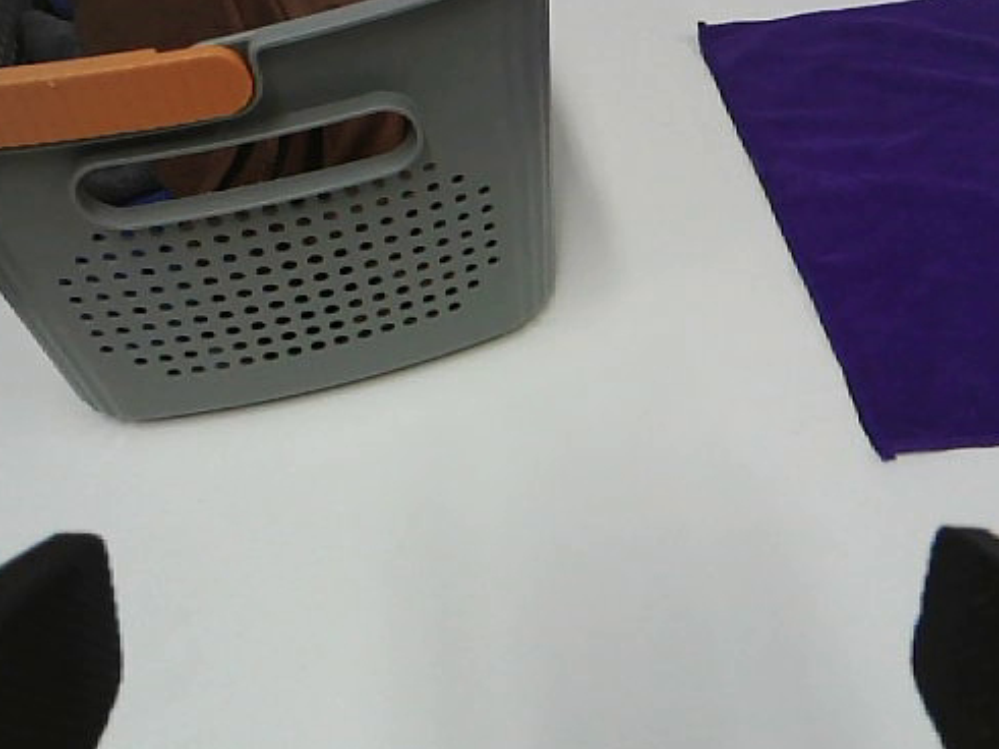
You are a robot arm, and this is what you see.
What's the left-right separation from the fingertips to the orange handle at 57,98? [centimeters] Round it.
left by 14
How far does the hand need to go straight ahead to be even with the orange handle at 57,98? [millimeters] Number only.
216
